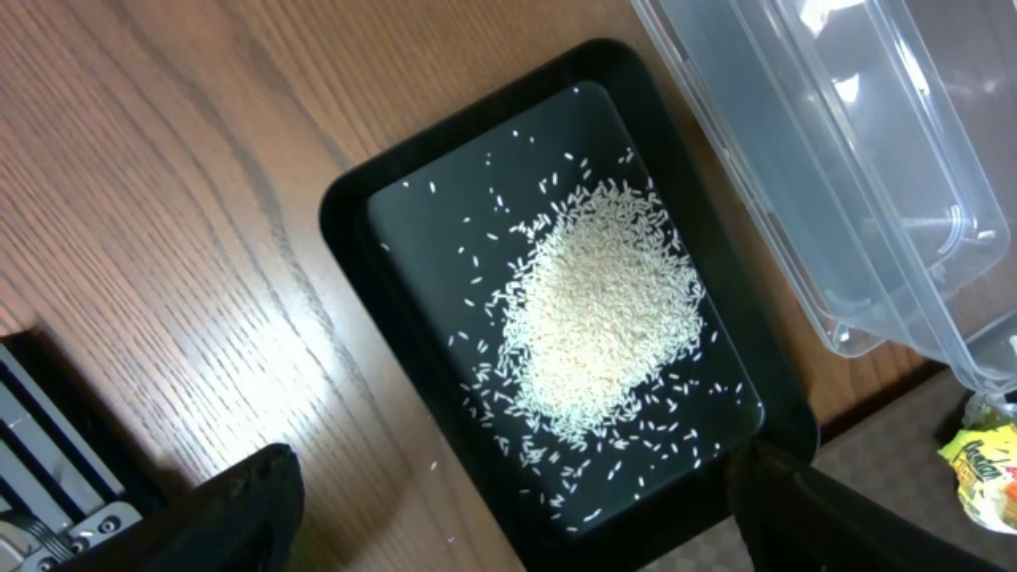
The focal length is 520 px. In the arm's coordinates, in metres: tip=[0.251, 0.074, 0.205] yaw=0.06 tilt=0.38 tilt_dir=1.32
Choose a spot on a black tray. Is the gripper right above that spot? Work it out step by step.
Black tray: pixel (583, 104)
Going straight down, the gripper lands at: (466, 308)
Error right in the image ≈ 0.066 m
Error up in the image ≈ 0.119 m
Image right, in the arm's axes = (cos(yaw), sin(yaw)) = (cos(0.06), sin(0.06)) = (0.998, 0.060)
Image up, in the arm's axes = (-sin(yaw), cos(yaw)) = (-0.060, 0.998)
Move = error right × image right + error up × image up = 0.066 × (0.998, 0.060) + 0.119 × (-0.060, 0.998) = (0.059, 0.123) m
Target = tip + move = (0.251, 0.074) + (0.059, 0.123) = (0.310, 0.197) m
Length of the move = √(0.059² + 0.123²) = 0.136 m
Lined up (within 0.02 m)? 0.136 ≥ 0.02, so no
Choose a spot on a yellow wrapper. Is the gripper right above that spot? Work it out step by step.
Yellow wrapper: pixel (979, 453)
Going straight down, the gripper lands at: (466, 308)
Error right in the image ≈ 0.322 m
Error up in the image ≈ -0.090 m
Image right, in the arm's axes = (cos(yaw), sin(yaw)) = (cos(0.06), sin(0.06)) = (0.998, 0.060)
Image up, in the arm's axes = (-sin(yaw), cos(yaw)) = (-0.060, 0.998)
Move = error right × image right + error up × image up = 0.322 × (0.998, 0.060) + (-0.090) × (-0.060, 0.998) = (0.327, -0.070) m
Target = tip + move = (0.251, 0.074) + (0.327, -0.070) = (0.578, 0.004) m
Length of the move = √(0.327² + (-0.070)²) = 0.334 m
Lined up (within 0.02 m)? 0.334 ≥ 0.02, so no
